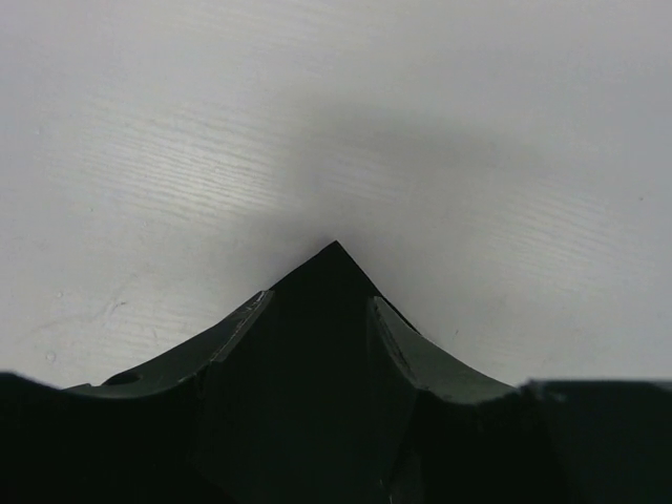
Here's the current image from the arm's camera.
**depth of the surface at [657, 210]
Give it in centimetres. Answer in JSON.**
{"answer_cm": 19.2}

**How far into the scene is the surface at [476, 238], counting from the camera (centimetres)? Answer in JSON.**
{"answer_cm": 18.8}

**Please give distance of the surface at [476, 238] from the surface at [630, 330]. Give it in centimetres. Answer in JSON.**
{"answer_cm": 9.4}

